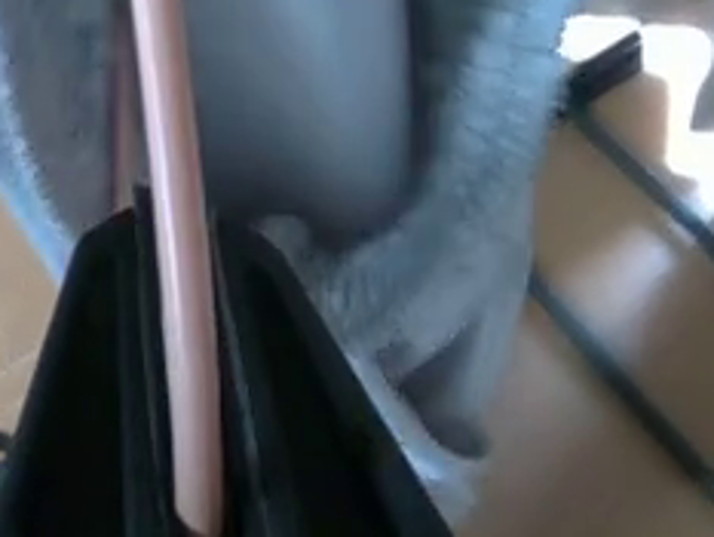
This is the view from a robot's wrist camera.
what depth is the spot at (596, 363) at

41.7 inches

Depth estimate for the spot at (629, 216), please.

43.9 inches

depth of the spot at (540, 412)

41.2 inches

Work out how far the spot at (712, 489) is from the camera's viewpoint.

39.2 inches

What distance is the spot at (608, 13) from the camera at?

45.9 inches

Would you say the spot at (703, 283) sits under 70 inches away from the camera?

yes

